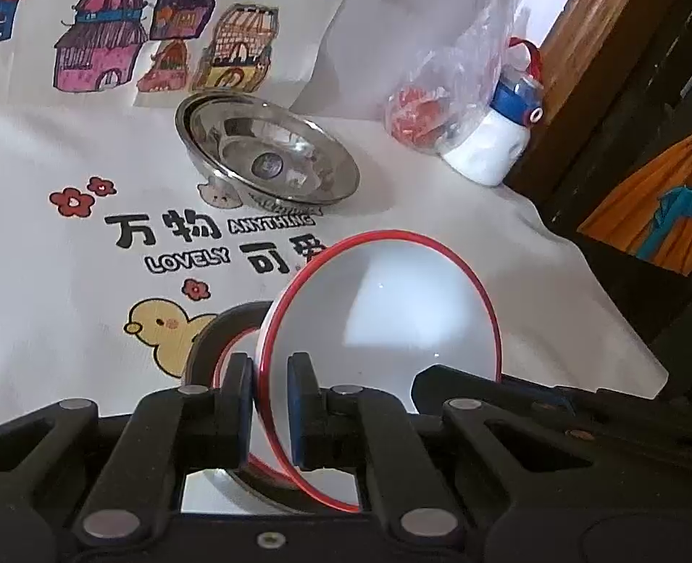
**Question:** Depth check: is pixel [142, 28] in front of the red-rimmed bowl at [382, 310] from the camera's point of view?
[A] No
[B] Yes
**Answer:** [A]

**Question:** Estimate the distance between the camera and pixel [630, 152].
[A] 91.8cm
[B] 61.8cm
**Answer:** [A]

**Question:** Quick one: pixel [145, 6] or pixel [161, 306], which is farther out from the camera?
[A] pixel [145, 6]
[B] pixel [161, 306]
**Answer:** [A]

**Question:** How far back from pixel [187, 318] is pixel [303, 188] along the optical axis?
[A] 14.6cm
[B] 20.5cm
**Answer:** [A]

**Question:** How far away does pixel [219, 234] sit from the point where this was shot?
[A] 83.5cm
[B] 38.9cm
**Answer:** [B]

